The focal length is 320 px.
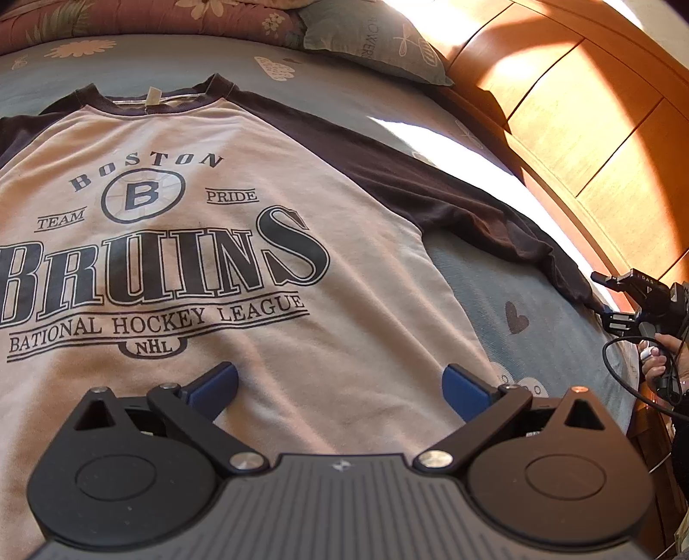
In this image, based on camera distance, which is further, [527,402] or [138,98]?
[138,98]

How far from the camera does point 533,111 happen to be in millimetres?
576

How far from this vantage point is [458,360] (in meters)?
0.207

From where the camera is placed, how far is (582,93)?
470 mm

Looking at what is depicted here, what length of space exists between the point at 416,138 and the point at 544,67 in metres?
0.482

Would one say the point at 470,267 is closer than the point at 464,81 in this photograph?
Yes

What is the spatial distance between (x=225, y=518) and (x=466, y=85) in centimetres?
96.2

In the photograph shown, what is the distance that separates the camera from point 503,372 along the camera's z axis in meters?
0.231

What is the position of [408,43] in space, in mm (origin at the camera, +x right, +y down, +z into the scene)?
(173, -632, 624)

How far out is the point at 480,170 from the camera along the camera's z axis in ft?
1.730

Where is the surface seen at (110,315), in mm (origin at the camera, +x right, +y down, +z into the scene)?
(-113, 12, 128)

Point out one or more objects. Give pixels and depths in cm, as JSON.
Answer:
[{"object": "pillow", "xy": [366, 38], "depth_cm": 57.2}, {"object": "dark sleeve", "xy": [452, 189], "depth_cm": 39.4}, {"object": "wooden headboard", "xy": [594, 129], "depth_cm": 47.1}, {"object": "shirt", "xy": [206, 267], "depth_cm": 17.1}, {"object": "bed", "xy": [529, 301], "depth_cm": 30.9}]

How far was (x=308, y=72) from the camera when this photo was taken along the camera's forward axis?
49.6cm

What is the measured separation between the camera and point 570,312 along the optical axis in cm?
34.2

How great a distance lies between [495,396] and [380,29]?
0.815 metres

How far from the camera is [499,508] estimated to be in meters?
0.041

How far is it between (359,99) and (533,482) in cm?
58.2

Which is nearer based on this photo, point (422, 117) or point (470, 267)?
point (470, 267)
